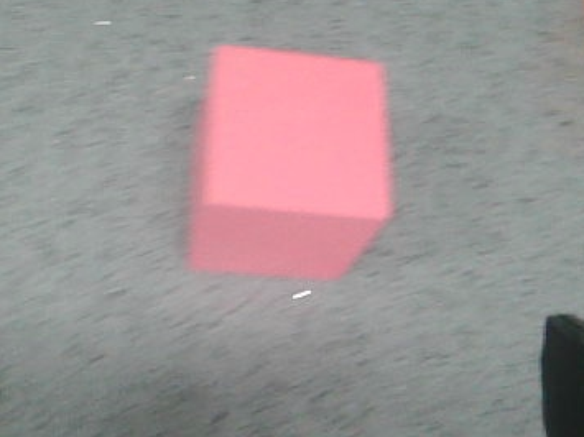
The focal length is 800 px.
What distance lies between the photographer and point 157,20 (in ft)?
1.129

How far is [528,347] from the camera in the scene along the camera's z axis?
1.052 feet

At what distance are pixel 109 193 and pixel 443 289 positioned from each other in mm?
136

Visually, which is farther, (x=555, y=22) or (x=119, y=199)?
(x=555, y=22)

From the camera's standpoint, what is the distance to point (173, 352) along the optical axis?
0.288m

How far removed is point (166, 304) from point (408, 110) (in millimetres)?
139

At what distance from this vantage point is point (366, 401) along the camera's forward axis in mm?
297

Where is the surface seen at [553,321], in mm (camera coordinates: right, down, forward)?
(33, 13, 104)

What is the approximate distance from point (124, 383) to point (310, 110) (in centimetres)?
11.4

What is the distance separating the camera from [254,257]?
0.952 feet

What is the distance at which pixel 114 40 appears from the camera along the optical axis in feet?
1.101

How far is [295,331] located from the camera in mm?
302

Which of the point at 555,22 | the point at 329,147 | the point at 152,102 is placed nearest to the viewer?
the point at 329,147

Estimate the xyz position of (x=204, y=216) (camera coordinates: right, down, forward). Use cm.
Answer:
(-2.8, -0.1, 25.8)

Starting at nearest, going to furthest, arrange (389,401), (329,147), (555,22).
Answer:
(329,147), (389,401), (555,22)

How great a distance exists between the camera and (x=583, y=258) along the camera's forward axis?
34.3cm

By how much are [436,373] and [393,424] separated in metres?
0.027

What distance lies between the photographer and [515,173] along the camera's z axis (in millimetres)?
354

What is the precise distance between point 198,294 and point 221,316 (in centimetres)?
1.2

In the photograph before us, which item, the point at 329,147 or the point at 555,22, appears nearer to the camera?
the point at 329,147

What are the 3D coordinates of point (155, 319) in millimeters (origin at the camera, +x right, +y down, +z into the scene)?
(-49, 37, 291)

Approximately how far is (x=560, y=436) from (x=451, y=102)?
275 mm
